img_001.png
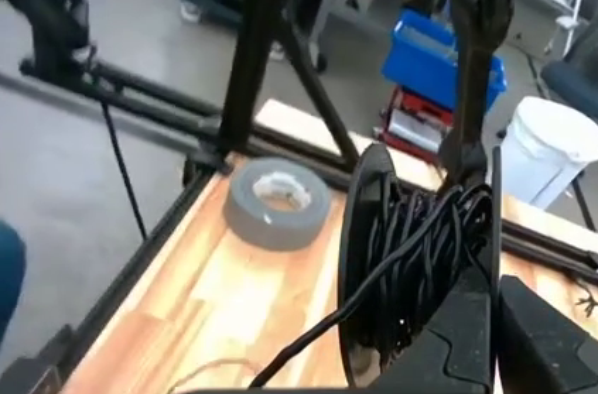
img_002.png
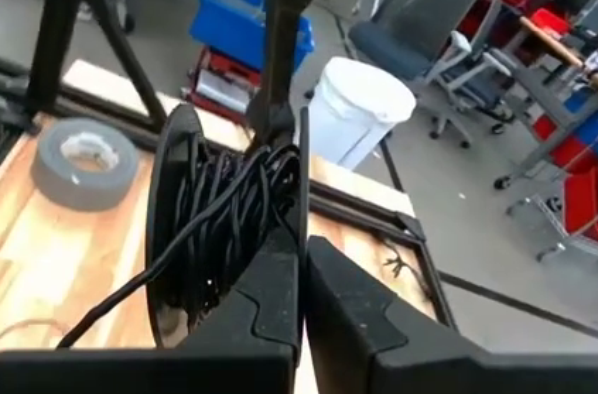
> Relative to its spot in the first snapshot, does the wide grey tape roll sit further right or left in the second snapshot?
Left
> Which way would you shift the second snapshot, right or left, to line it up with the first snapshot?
Right
